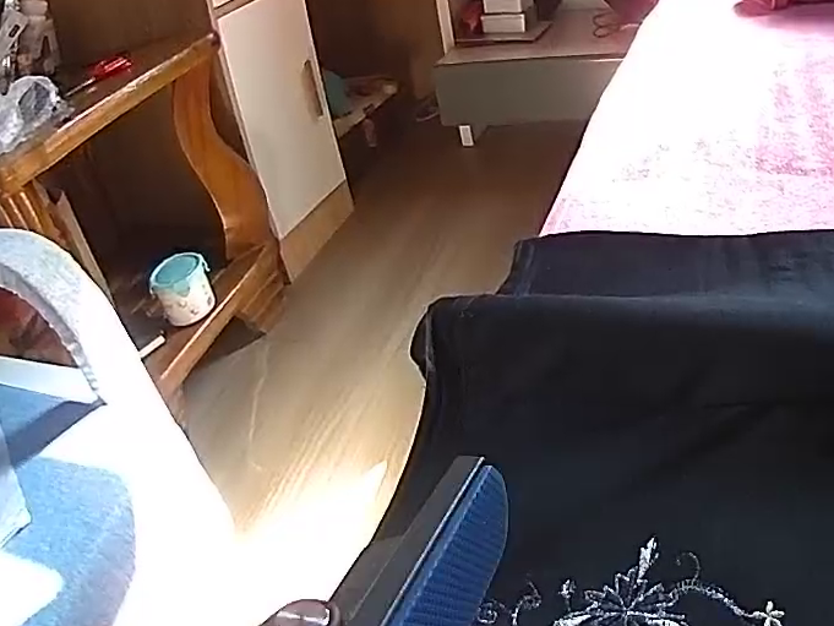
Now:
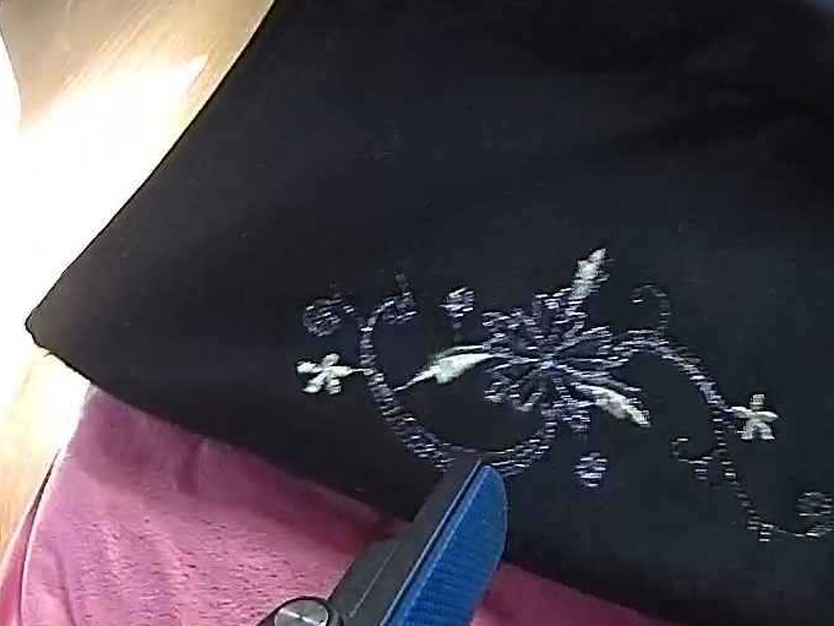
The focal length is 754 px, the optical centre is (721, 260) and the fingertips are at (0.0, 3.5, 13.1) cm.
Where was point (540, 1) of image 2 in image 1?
[587, 389]
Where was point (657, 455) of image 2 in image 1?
out of view
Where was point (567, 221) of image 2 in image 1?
[633, 524]
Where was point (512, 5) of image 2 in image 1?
[570, 397]
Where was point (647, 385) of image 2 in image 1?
[691, 612]
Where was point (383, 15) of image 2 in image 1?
[490, 424]
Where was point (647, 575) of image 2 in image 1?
out of view
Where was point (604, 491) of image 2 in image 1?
out of view
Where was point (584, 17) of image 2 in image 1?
[619, 390]
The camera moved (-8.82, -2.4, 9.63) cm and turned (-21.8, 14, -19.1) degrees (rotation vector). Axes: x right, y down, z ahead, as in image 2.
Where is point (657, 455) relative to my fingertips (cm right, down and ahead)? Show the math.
In image 1: out of view, so can't triangulate
Depth by eye ≈ 18.5 cm
Right of the camera = (x − centre x) × depth / focal length = (657 − 721) × 18.5 / 754 = -1.6 cm
Down from the camera = (y − centre y) × depth / focal length = (455 − 260) × 18.5 / 754 = 4.8 cm
From the fingertips = (right, down, depth) − fingertips = (-1.6, 4.8, 18.5) − (0.0, 3.5, 13.1) = (-1.6, 1.3, 5.4) cm
Would the fingertips close on that exact spot? no
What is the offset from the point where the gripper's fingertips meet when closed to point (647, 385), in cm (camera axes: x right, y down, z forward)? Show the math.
In image 1: (691, 612)
Lens distortion: large, but it mostly cancels out here
With the camera's turn undone = (691, 612) rotated by (21.8, -14, 19.1) degrees = (449, 258)
Disparity in x = 449 − 647 = -198 px
Pixels from centre = 449 − 721 = -272 px
Depth = (focal length × move right − pixels from centre × move ahead) / disparity = (754 × (-8.82) − (-272) × 9.63) / (-198) = (-6650.28 − (-2619.36)) / (-198) = -4030.92 / (-198) = 20.4 cm
Right of the camera = (x − centre x) × depth / focal length = (647 − 721) × 20.4 / 754 = -2.0 cm
Down from the camera = (y − centre y) × depth / focal length = (385 − 260) × 20.4 / 754 = 3.4 cm
From the fingertips = (right, down, depth) − fingertips = (-2.0, 3.4, 20.4) − (0.0, 3.5, 13.1) = (-2.0, -0.1, 7.3) cm
Would the fingertips close on that exact spot? no
